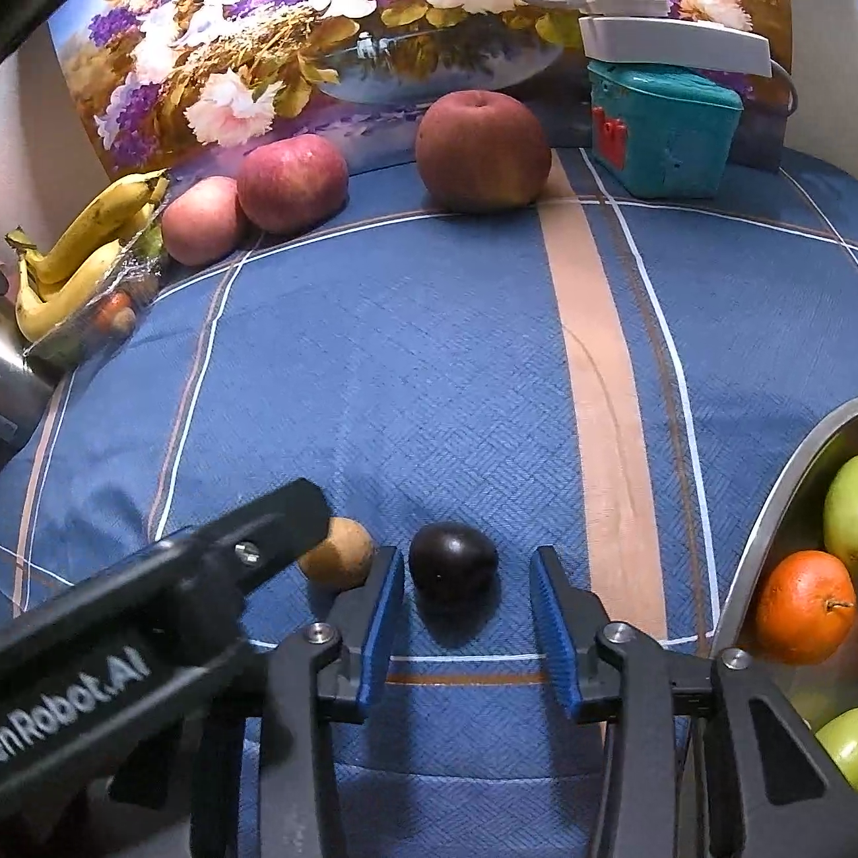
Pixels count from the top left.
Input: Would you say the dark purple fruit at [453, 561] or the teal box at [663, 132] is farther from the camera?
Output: The teal box.
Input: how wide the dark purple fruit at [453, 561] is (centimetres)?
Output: 2.7 cm.
